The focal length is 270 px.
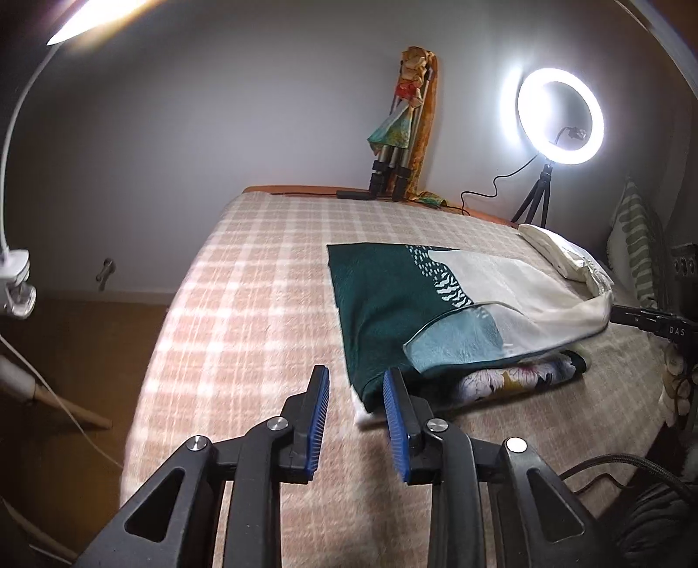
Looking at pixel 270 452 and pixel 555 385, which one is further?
pixel 555 385

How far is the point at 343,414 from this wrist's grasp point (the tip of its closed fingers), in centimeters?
5.1

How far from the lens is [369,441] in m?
0.152

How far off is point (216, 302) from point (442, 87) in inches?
22.71

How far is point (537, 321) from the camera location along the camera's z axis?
23.3 cm

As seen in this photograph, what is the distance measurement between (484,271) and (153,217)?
27.02 inches

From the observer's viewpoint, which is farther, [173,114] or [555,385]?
[173,114]

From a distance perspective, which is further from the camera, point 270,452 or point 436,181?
point 436,181

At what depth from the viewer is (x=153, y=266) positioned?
1.869 feet

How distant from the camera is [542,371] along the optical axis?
18.7cm

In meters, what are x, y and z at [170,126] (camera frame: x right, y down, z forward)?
(-0.378, -0.369, 0.365)

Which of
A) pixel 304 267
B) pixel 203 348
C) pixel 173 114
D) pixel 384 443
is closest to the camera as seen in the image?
pixel 384 443

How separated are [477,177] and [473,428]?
59.6cm

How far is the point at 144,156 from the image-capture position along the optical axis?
0.388m

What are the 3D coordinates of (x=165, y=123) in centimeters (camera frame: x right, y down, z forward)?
(-38.8, -37.6, 35.8)

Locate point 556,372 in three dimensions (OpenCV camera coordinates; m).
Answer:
(0.190, 0.064, 0.188)

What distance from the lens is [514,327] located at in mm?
219

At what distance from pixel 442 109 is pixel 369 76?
6.70 inches

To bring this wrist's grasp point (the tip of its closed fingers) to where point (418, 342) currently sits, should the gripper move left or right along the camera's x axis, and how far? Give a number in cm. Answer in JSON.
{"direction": "right", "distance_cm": 5.1}

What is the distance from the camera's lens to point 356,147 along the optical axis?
1.576 ft

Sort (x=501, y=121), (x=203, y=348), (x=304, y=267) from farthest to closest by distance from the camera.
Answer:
(x=501, y=121)
(x=304, y=267)
(x=203, y=348)

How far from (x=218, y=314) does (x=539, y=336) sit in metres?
0.304

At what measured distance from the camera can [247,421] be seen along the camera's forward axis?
0.493ft

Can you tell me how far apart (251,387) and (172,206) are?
1.791 ft

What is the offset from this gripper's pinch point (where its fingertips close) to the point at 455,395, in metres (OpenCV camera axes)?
(0.071, 0.028, 0.035)

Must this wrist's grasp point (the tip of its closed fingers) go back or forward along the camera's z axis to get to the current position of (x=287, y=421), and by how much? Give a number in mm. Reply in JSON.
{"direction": "back", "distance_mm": 55}

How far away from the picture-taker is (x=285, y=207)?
0.406 meters
